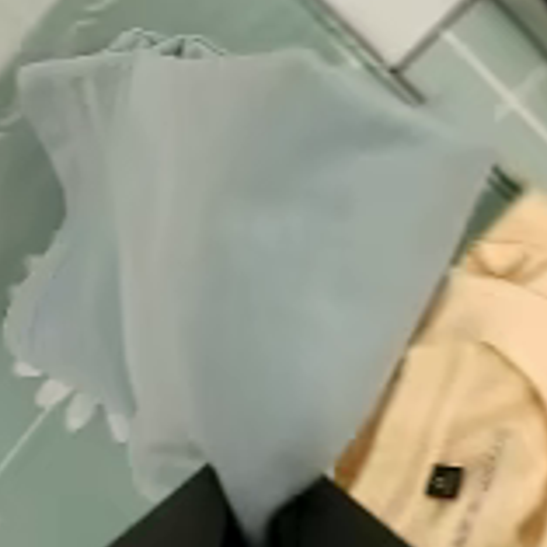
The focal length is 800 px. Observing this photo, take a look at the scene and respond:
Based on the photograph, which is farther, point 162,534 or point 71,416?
point 71,416

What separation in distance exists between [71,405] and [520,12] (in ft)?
0.986

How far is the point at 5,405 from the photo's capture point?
439 mm

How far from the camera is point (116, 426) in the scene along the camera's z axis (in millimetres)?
431

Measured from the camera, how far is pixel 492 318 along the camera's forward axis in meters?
0.375

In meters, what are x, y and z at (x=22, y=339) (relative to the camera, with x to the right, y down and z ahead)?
(-0.136, 0.036, 0.428)

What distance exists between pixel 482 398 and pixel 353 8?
7.73 inches

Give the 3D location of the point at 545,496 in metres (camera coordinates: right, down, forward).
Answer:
(0.131, 0.107, 0.384)

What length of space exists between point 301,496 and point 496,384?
0.235 m

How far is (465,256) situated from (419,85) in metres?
0.086

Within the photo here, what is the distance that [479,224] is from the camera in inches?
15.50

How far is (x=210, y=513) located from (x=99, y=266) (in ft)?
0.841

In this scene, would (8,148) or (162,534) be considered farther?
(8,148)

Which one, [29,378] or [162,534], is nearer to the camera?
[162,534]

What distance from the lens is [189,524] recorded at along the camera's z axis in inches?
5.69

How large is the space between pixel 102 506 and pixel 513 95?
0.994 ft

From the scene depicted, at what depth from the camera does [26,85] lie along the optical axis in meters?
0.409

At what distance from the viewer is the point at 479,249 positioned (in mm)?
379

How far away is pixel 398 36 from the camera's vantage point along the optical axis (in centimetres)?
39.2

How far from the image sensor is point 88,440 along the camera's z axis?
0.434 meters

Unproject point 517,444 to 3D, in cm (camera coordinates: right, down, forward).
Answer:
(11.5, 8.0, 37.6)
